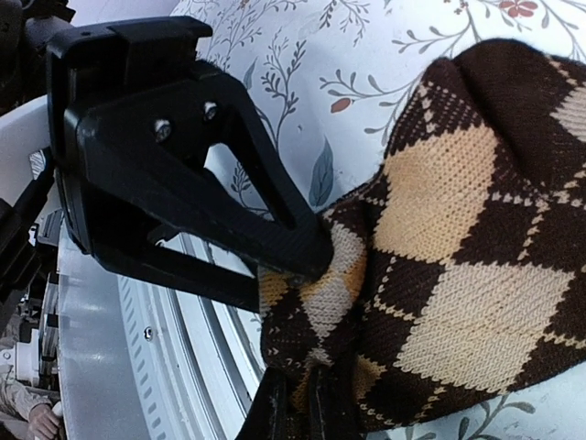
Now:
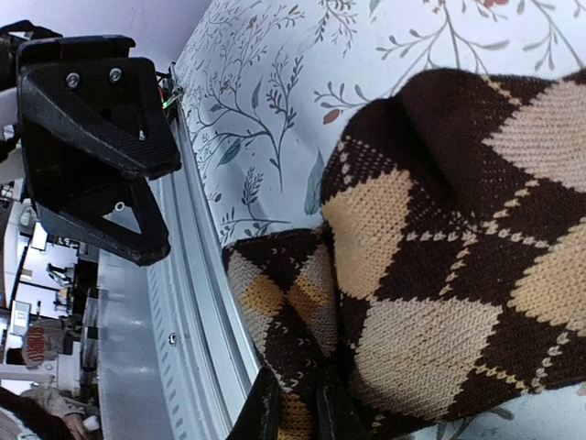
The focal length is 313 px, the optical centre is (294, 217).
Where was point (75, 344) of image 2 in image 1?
[34, 331]
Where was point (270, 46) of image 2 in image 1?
[266, 28]
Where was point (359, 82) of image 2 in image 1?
[373, 73]
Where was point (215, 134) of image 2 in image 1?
hidden
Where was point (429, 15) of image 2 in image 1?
[451, 15]
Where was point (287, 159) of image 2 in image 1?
[288, 145]
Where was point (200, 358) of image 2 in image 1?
[182, 355]
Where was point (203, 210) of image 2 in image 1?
hidden
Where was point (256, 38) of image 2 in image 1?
[249, 18]
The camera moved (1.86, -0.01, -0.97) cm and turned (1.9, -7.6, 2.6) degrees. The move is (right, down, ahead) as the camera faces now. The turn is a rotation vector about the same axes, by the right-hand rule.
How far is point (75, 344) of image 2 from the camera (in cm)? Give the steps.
In image 1: (34, 331)
Lens distortion: too large to triangulate
Depth ~ 72.5 cm
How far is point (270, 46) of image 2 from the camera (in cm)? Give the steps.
In image 1: (266, 28)
Lens distortion: too large to triangulate
Depth ~ 21.3 cm
